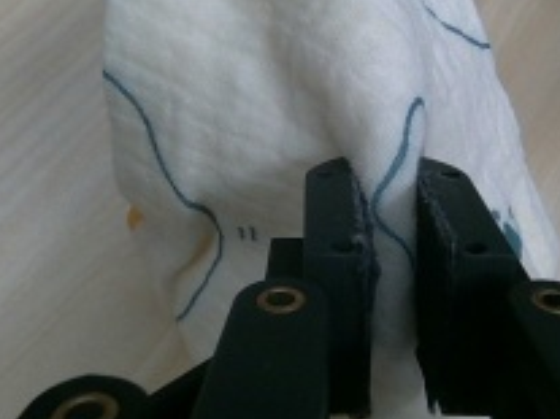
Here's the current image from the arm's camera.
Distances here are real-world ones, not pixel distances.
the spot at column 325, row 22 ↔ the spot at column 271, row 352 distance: 5.3 centimetres.
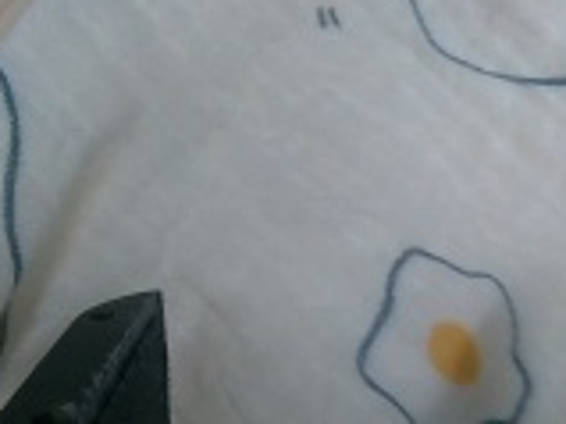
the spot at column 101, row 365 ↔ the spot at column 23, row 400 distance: 0.9 centimetres.
